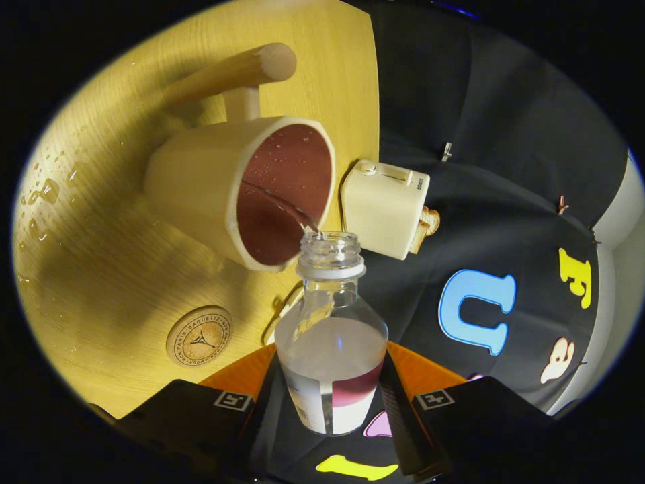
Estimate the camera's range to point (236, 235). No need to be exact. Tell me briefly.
About 7cm.
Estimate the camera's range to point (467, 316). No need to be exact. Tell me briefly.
About 53cm.
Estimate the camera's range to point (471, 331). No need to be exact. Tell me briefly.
About 51cm.
